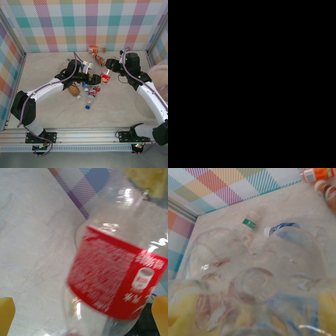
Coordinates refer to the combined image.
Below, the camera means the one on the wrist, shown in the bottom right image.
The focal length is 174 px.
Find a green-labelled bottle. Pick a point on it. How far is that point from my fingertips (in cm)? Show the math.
Where the fingertips would meet: at (257, 301), depth ≈ 9.3 cm
Green-labelled bottle: at (248, 224), depth ≈ 53.1 cm
Forward = object depth − fingertip depth = 53.1 − 9.3 = 43.8 cm
Right of the fingertips ≈ -2.0 cm
Down from the fingertips ≈ -7.1 cm
Straight-line distance = √(forward² + right² + down²) = √(43.8² + (-2.0)² + (-7.1)²) = 44.4 cm
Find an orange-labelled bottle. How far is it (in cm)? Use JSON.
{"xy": [323, 170], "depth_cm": 44.0}
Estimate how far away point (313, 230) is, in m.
0.43
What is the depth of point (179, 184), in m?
0.70
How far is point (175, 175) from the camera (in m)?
0.65
